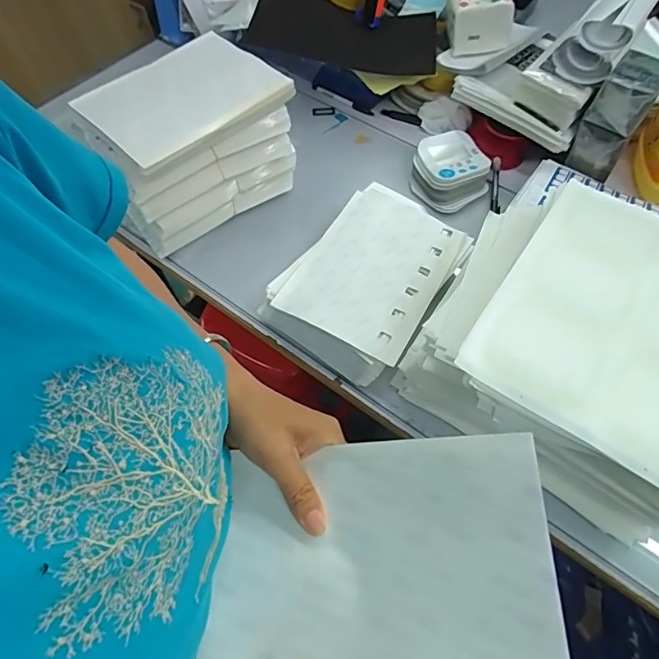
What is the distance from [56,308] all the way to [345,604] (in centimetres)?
24.8

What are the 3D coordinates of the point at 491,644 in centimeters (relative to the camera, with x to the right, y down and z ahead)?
(9.4, 18.3, 27.5)

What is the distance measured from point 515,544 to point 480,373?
5.54 inches

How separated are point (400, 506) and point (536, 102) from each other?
590mm

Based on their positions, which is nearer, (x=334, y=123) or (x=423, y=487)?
(x=423, y=487)

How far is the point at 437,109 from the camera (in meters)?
0.73

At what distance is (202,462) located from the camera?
0.26m

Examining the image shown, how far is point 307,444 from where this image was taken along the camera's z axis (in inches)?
12.98

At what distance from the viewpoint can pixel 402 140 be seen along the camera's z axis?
742 millimetres

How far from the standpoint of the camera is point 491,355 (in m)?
0.39

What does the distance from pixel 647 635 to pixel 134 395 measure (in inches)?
28.39

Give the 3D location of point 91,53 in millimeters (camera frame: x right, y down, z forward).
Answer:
(-646, -750, 1269)

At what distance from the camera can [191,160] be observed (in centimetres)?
56.8

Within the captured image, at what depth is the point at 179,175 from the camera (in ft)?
1.90

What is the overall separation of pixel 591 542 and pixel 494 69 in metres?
0.63

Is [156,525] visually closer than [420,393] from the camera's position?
Yes

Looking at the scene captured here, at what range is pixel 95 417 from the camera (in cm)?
21.6

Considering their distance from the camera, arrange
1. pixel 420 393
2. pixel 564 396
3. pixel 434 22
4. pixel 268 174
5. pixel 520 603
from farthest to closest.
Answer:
pixel 434 22, pixel 268 174, pixel 420 393, pixel 564 396, pixel 520 603

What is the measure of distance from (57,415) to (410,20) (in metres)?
0.83

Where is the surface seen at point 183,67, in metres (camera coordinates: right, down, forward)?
(-0.179, -0.322, 0.572)

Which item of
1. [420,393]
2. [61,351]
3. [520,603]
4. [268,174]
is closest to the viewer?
[61,351]

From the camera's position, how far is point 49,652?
0.18 meters

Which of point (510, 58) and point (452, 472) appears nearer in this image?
point (452, 472)
